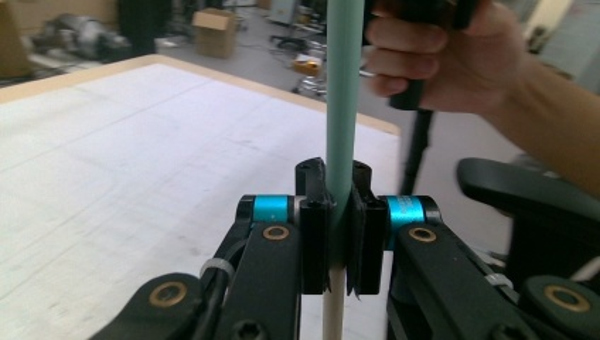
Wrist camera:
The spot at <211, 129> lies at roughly 17.2 inches from the camera.
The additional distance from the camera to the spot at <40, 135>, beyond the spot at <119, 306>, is 5.6 inches.
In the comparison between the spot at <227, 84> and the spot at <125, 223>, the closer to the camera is the spot at <125, 223>.
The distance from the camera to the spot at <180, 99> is 19.6 inches.
